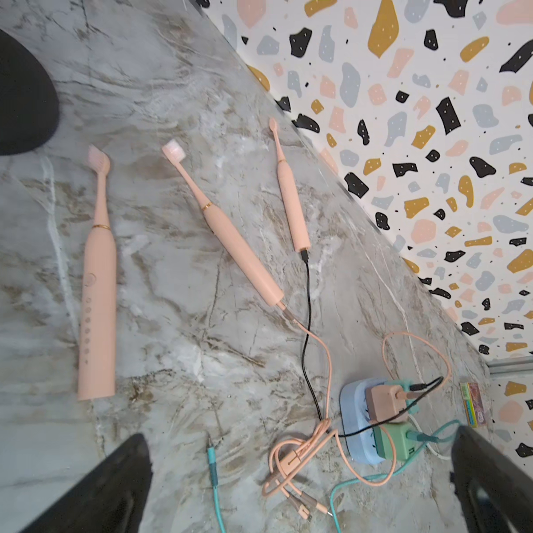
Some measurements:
Question: Going 200mm along the direction the fingers point: short of the unplugged toothbrush seen at <96, 287> still? Reply YES or NO.
Answer: NO.

Question: is the gripper right of the unplugged toothbrush seen at <96, 287>
Reply YES or NO.
Answer: YES.

